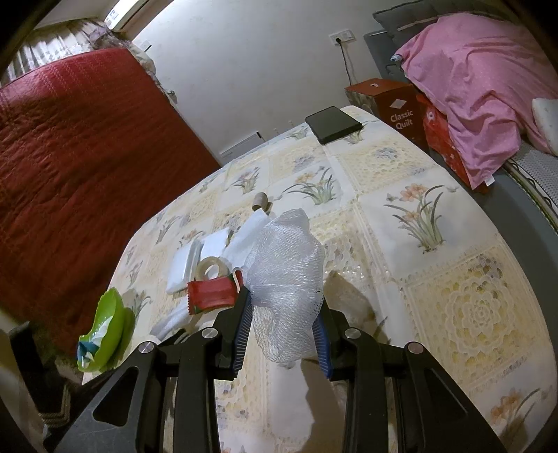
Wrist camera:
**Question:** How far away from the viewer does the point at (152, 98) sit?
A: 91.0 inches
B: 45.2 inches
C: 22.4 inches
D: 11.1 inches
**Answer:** B: 45.2 inches

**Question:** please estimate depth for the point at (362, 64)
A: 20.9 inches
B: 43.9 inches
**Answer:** B: 43.9 inches

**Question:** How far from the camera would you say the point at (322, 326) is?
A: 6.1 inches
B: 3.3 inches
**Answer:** B: 3.3 inches

